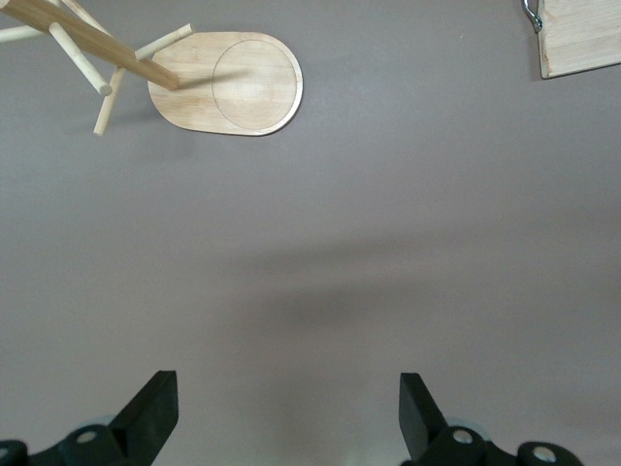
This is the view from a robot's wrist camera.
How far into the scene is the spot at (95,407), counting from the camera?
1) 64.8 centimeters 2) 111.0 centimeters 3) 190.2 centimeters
1

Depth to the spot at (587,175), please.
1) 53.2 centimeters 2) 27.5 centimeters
1

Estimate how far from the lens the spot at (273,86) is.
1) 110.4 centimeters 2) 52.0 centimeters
2

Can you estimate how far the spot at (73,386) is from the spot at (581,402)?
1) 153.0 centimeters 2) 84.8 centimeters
2

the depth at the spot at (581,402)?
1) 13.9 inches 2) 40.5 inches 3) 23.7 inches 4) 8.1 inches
3

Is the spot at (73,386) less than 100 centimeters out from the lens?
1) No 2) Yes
2

